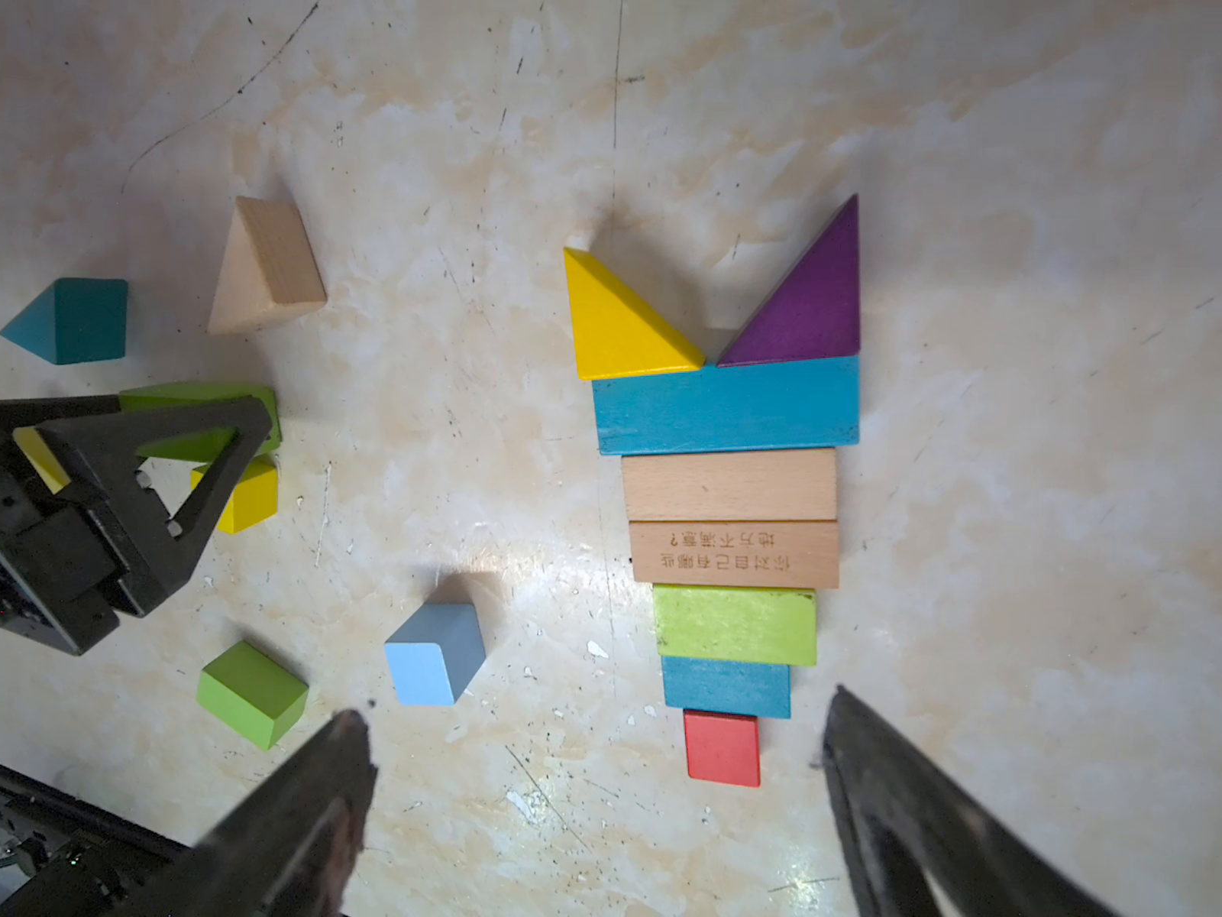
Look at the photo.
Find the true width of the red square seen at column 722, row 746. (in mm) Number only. 30
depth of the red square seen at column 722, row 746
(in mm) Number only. 213
